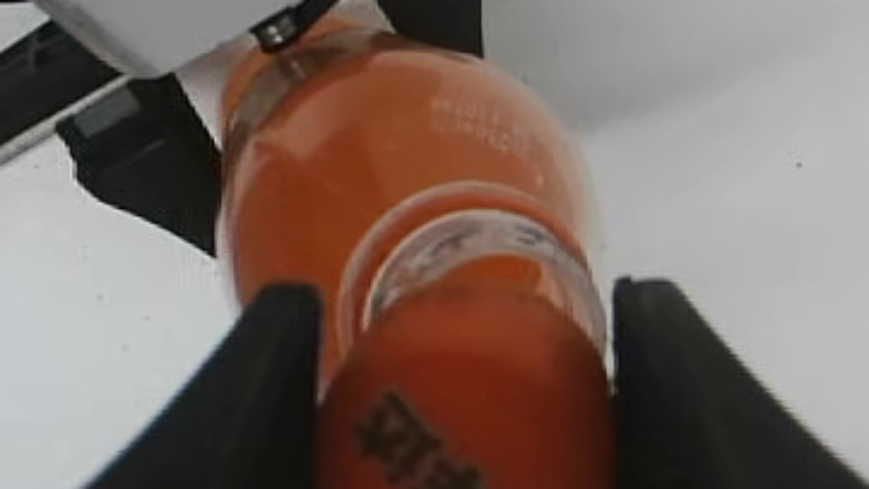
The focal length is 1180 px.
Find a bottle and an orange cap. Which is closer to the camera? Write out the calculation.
Bottle: at (405, 181), depth ≈ 14.6 cm
Orange cap: at (468, 422), depth ≈ 9.9 cm
Depths: 9.9 < 14.6
Closer: orange cap
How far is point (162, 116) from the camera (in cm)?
24.5
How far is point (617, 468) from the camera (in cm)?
10.8
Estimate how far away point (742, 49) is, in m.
0.368
